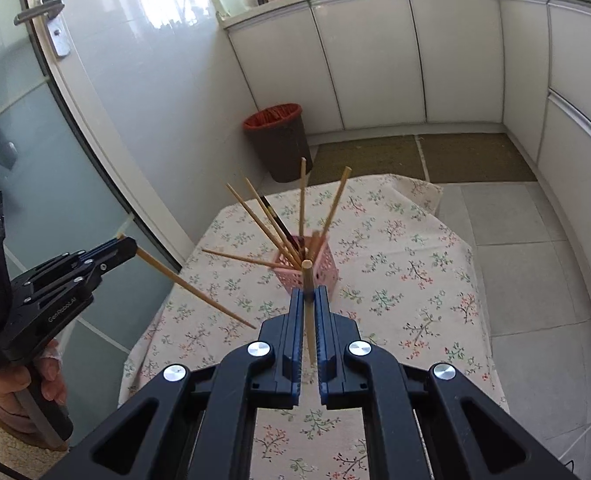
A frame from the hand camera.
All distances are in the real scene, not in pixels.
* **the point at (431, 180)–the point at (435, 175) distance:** 0.04 metres
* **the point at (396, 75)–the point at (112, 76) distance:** 1.06 metres
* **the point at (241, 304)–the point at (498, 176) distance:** 1.03 metres
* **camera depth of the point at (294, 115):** 0.99 metres
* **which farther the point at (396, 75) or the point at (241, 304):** the point at (396, 75)
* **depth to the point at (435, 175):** 0.95 metres
